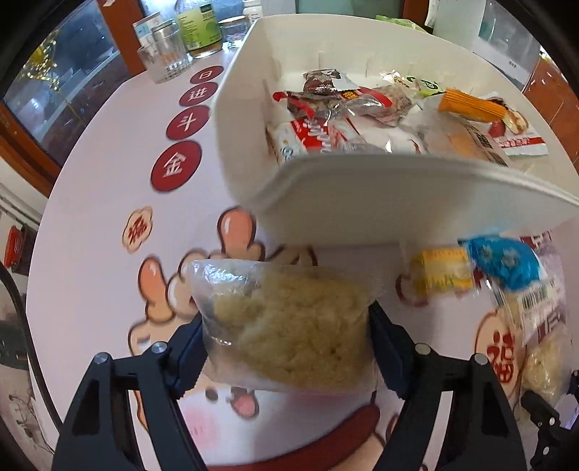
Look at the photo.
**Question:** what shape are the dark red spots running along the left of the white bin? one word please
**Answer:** oval

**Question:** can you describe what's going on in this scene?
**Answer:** a black gripper is reaching around a clear plastic packet with something tan inside, on a table with a pale patterned cover. behind it is a white bin with colorful wrapped snacks in it, and a few more packets lie off to the right. some glasses and a bottle stand at the back left.

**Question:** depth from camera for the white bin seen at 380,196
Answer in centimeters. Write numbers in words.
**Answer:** Seven centimetres

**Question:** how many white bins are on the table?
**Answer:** there's one white bin on the table.

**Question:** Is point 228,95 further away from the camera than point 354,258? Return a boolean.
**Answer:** False

